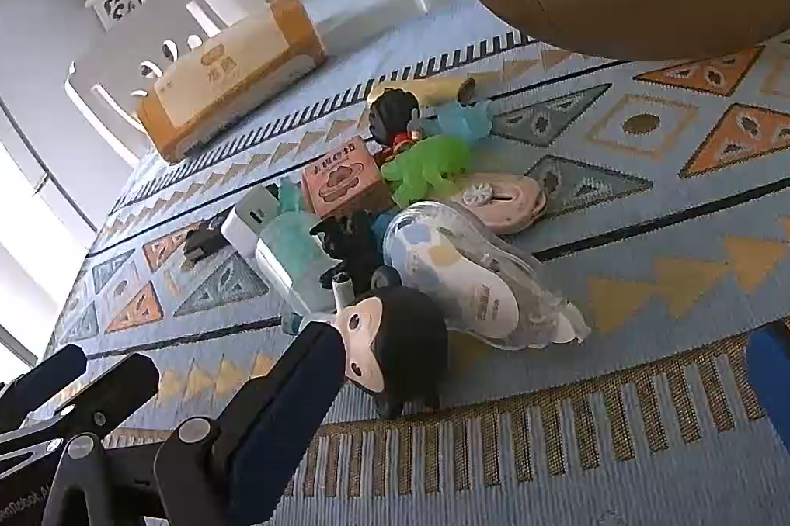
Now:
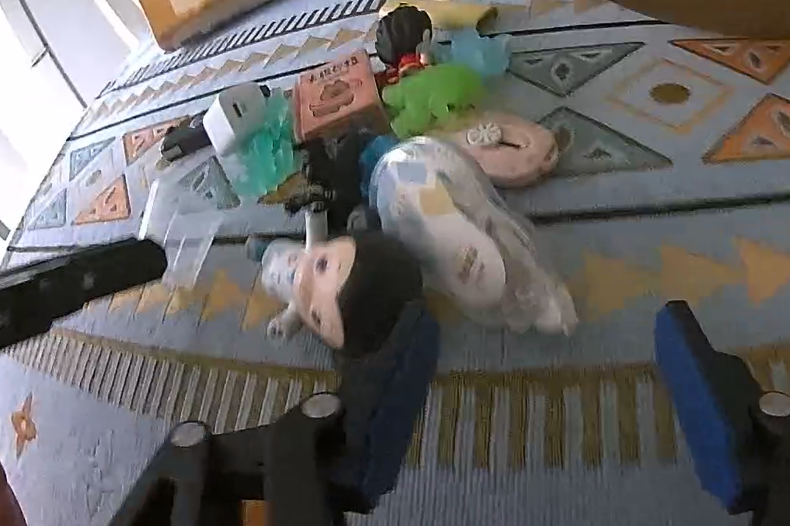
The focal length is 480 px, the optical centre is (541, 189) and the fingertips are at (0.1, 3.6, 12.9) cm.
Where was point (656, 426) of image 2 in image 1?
[676, 411]
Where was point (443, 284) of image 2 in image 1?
[463, 323]
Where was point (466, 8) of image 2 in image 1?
[446, 83]
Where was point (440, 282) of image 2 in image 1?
[460, 322]
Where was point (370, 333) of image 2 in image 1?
[409, 376]
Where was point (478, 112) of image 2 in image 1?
[469, 174]
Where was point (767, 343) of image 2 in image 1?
[766, 322]
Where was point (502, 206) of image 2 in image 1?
[504, 247]
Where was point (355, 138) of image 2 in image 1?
[365, 214]
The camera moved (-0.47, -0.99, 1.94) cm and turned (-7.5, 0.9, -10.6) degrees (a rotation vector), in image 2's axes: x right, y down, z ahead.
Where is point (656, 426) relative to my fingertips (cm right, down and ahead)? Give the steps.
Match in image 1: (676, 411)
Lens distortion: large, but it has little effect on this depth
Corrected for the turn = (676, 411) rotated by (7.5, -0.9, 10.6) degrees = (626, 357)
Disparity in y = 357 − 426 = -69 px
Pixels from centre = 357 − 189 = 168 px
Depth = (focal length × move down − pixels from centre × move ahead) ÷ disparity = (480 × (-0.99) − 168 × 1.94) ÷ (-69) = (-475.2 − 325.92) ÷ (-69) = -801.12 ÷ (-69) = 11.6 cm
Right of the camera ≈ 3.1 cm
Down from the camera ≈ 6.4 cm
Offset = (right, down, depth) − fingertips = (3.1, 6.4, 11.6) − (0.1, 3.6, 12.9) = (3.0, 2.8, -1.3) cm
If I closed now, would that point be between the fingertips? no
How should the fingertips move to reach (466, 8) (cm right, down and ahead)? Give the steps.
Match in image 1: (446, 83)
Lens distortion: too large to triangulate
Depth ≈ 26.5 cm
Right of the camera ≈ -4.4 cm
Down from the camera ≈ -10.6 cm
Offset = (right, down, depth) − fingertips = (-4.4, -10.6, 26.5) − (0.1, 3.6, 12.9) = (-4.5, -14.2, 13.6) cm
If I closed now, would that point be between the fingertips? no
